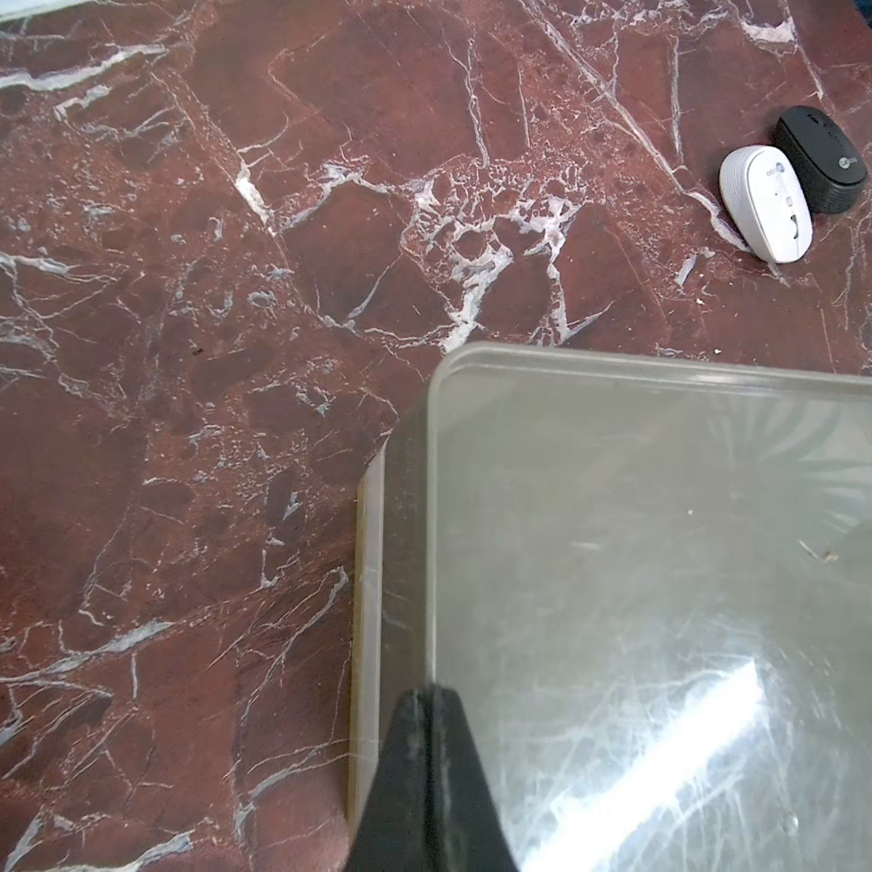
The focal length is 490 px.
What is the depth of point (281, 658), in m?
0.286
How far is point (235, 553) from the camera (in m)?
0.290
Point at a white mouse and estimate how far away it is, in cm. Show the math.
Location: (759, 183)
Endpoints: (742, 148), (792, 261)
Size in pixels = sqrt((792 - 742)^2 + (261 - 148)^2) = 124 px
Real size ≈ 9.7 cm
Distance = focal length * real size / size in pixels = 490 * 9.7 / 124 = 38.3 cm
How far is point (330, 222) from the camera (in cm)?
33.9
